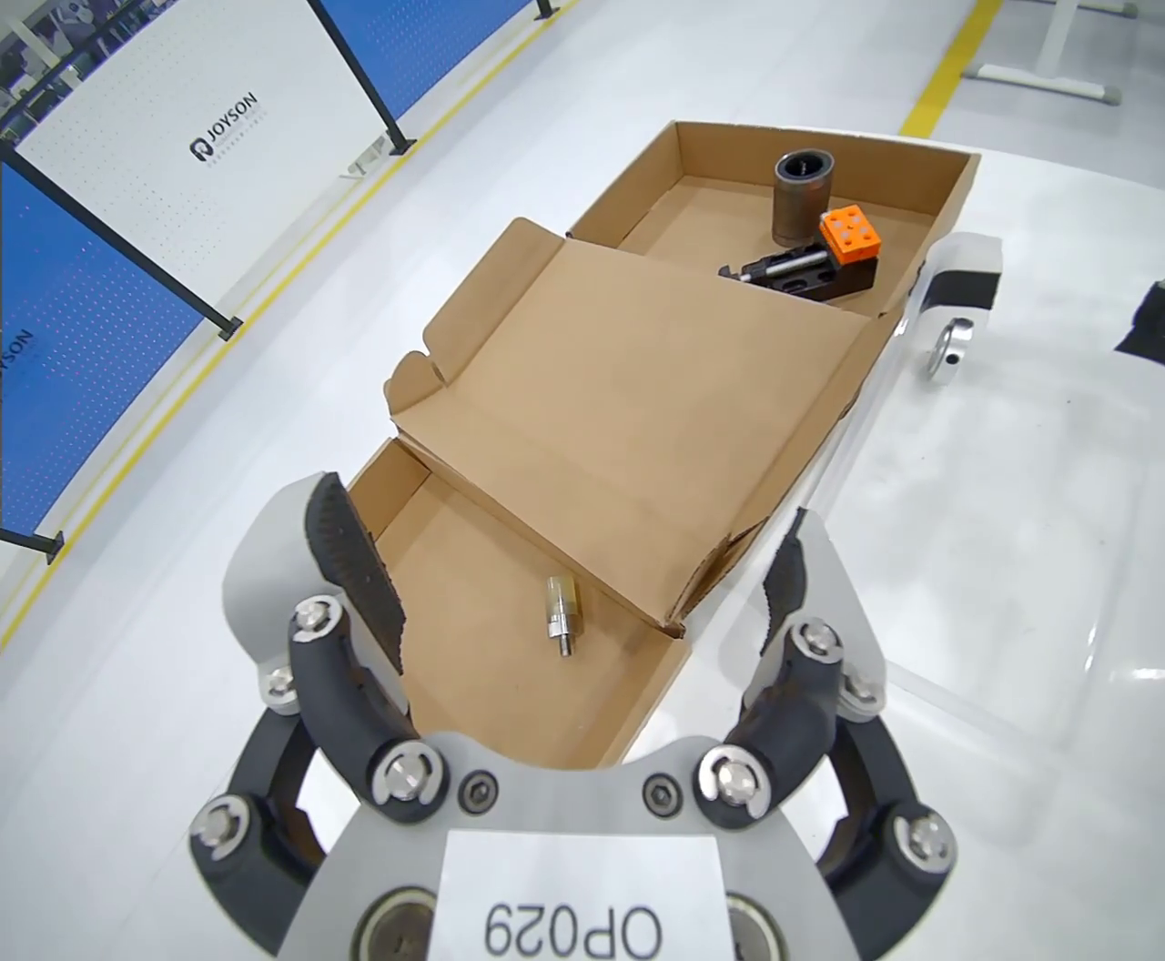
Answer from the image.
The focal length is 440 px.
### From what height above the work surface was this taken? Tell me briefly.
The lens's height over the work surface is 0.343 metres.

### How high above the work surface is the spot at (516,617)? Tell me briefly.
Measured up from the work surface, the spot at (516,617) is at 0.000 metres.

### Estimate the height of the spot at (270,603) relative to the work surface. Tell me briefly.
The spot at (270,603) is 0.281 metres above the work surface.

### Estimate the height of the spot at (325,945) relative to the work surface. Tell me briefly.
The spot at (325,945) is 0.292 metres above the work surface.

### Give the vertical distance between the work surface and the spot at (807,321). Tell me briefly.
Measured up from the work surface, the spot at (807,321) is at 0.058 metres.

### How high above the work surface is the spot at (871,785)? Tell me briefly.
Relative to the work surface, the height of the spot at (871,785) is 0.249 metres.

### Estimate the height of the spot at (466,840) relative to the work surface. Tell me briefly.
The spot at (466,840) is 0.285 metres above the work surface.

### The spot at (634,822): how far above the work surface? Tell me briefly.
The spot at (634,822) is 0.277 metres above the work surface.

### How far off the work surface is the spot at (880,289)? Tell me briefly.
The spot at (880,289) is 0.000 metres above the work surface.

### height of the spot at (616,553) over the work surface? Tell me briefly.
The spot at (616,553) is 0.065 metres above the work surface.

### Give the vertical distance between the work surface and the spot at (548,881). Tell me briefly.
Measured up from the work surface, the spot at (548,881) is at 0.284 metres.

